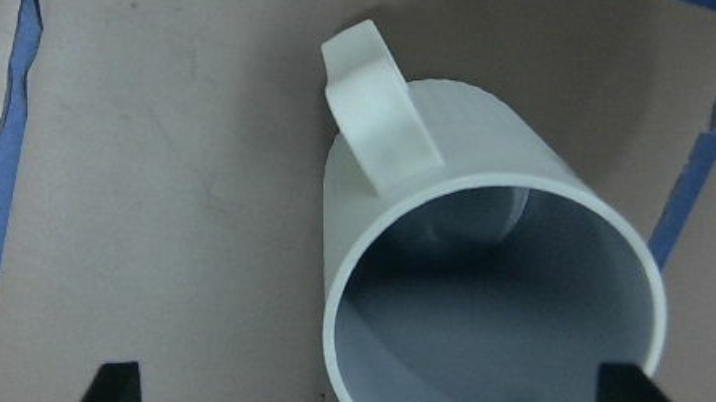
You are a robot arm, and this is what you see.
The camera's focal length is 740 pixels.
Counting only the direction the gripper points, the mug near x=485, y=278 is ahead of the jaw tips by 9.9 centimetres.
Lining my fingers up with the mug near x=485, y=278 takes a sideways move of 5.0 centimetres right.
